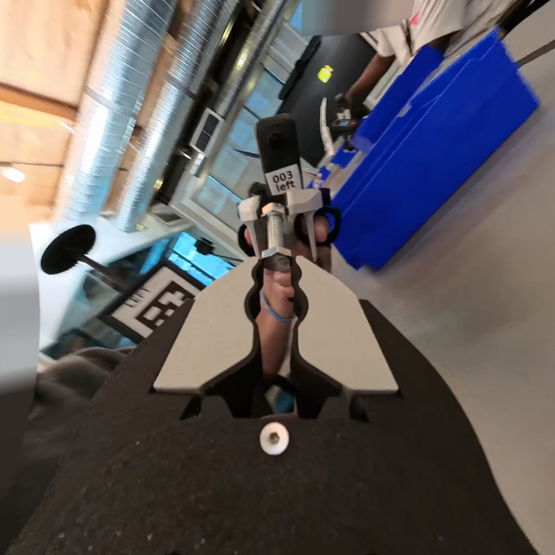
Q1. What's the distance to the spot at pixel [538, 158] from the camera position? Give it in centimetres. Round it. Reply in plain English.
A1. The spot at pixel [538, 158] has a depth from the camera of 23 cm.

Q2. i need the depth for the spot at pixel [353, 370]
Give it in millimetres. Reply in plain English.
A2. Relative to the camera, the spot at pixel [353, 370] sits at a depth of 68 mm.

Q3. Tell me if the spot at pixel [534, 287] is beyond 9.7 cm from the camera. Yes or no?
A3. yes

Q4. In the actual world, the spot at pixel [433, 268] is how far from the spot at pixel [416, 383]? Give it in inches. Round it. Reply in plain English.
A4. In the real scene, the spot at pixel [433, 268] and the spot at pixel [416, 383] are separated by 9 in, point to point.

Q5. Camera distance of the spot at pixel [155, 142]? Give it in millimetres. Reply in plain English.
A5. The distance between the lens and the spot at pixel [155, 142] is 3027 mm.

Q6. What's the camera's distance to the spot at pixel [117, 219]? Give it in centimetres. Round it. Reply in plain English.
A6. Along the camera's viewing axis, the spot at pixel [117, 219] is 348 cm out.

